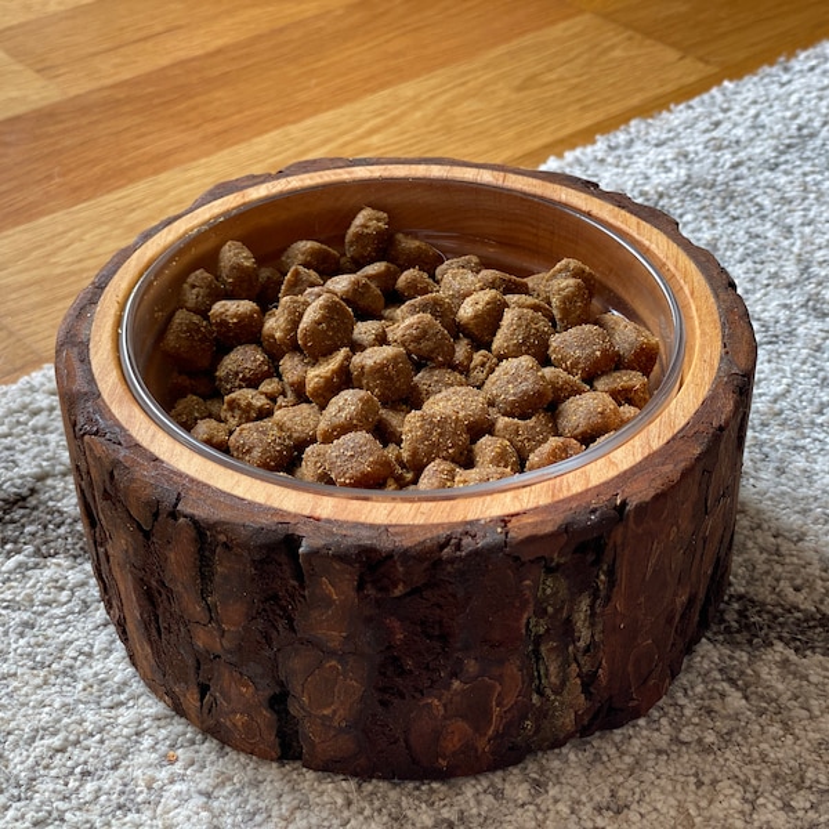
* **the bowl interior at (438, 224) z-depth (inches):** 25.9
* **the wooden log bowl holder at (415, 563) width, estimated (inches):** 7.2
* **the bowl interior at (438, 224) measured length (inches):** 6.6
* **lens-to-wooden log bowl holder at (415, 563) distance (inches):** 20.4
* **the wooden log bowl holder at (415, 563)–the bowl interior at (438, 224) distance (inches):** 6.8
